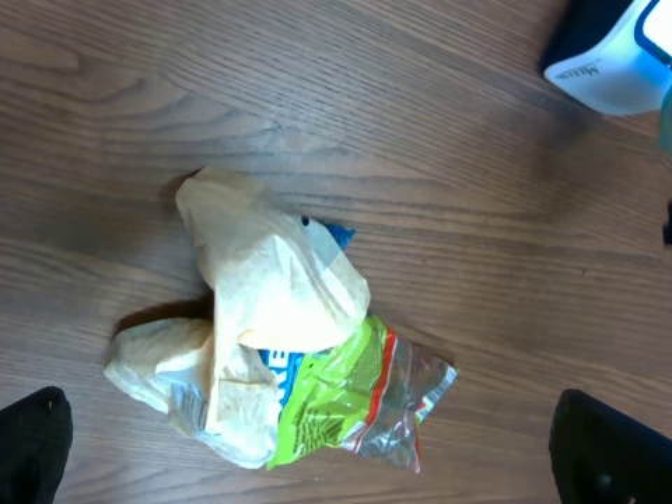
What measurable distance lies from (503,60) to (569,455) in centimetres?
34.3

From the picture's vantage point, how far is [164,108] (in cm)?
29.0

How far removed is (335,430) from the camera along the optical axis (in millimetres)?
361

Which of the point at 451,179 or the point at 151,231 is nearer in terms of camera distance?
the point at 151,231

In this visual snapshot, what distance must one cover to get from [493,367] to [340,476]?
6.88 inches

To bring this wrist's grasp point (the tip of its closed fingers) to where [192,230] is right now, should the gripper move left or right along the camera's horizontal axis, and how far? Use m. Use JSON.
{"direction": "left", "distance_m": 0.082}

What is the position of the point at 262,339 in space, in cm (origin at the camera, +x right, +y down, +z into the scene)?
(-4.7, 5.5, 28.6)

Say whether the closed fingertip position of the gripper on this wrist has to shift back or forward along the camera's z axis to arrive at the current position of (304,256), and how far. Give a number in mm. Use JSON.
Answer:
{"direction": "forward", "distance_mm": 192}

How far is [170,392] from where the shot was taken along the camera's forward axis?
0.969 feet

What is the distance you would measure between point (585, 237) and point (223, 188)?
0.337 m

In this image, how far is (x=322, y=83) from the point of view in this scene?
1.049 ft

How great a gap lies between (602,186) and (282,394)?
0.337 meters

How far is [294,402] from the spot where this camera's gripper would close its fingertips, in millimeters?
259

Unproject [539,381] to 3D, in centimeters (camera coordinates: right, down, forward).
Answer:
(20.1, 12.9, 46.4)

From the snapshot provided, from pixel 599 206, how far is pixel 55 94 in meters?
0.448

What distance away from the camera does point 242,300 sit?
0.870ft

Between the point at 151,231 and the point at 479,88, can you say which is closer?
the point at 151,231

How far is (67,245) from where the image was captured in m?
0.291

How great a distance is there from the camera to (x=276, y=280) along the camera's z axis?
0.899 ft

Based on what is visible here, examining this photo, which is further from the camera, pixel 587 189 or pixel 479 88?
pixel 587 189

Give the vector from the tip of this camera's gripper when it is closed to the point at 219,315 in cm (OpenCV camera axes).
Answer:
(-6.0, 0.3, 16.6)

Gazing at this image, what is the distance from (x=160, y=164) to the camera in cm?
29.8

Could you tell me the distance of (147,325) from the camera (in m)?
0.305

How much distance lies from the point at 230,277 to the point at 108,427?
0.586 feet

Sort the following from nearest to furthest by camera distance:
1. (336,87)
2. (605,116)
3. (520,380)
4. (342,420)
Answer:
(336,87) < (342,420) < (605,116) < (520,380)

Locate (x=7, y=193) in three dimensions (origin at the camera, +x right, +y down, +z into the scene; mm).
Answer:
(-208, -37, 272)

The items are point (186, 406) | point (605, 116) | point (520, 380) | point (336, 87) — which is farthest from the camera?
point (520, 380)
